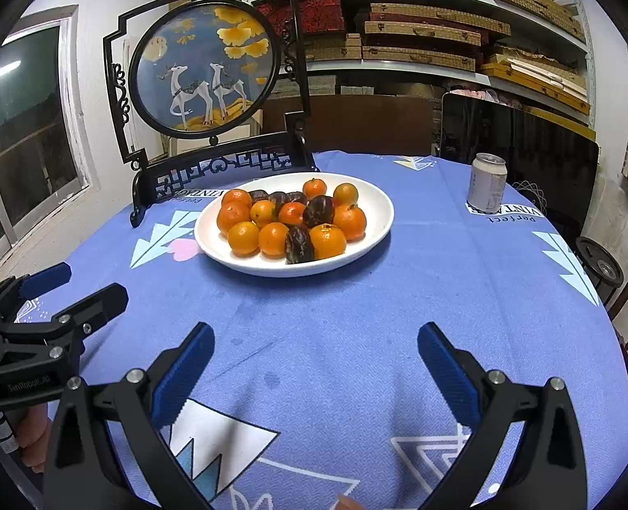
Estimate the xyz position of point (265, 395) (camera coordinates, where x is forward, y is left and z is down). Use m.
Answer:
(0.161, 0.035, 0.103)

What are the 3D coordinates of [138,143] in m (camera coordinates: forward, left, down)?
(1.088, 1.021, -0.640)

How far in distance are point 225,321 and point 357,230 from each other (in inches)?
6.65

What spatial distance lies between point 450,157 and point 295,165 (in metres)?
0.779

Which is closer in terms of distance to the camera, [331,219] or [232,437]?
[232,437]

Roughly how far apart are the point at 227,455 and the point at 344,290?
7.06 inches

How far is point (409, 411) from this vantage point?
140 mm

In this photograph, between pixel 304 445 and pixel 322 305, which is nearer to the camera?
pixel 304 445

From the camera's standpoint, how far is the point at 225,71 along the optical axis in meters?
0.360

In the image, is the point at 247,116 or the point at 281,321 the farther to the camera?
the point at 247,116

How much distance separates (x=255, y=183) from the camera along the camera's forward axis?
1.319 ft

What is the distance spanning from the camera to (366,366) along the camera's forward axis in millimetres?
175

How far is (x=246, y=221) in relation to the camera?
27.3 centimetres

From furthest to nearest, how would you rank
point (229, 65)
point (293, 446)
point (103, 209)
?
point (103, 209) > point (229, 65) > point (293, 446)

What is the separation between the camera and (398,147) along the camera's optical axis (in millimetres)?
1033

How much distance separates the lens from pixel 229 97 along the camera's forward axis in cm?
39.2

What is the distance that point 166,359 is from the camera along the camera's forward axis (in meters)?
0.074

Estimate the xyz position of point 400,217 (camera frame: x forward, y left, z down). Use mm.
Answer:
(344, -125, -54)

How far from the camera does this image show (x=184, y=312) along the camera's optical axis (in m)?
0.228

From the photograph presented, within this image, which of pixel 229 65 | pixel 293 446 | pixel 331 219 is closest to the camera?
pixel 293 446

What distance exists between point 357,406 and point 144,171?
0.537m

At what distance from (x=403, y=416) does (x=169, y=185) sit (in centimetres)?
54.8

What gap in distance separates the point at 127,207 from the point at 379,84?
1.149m
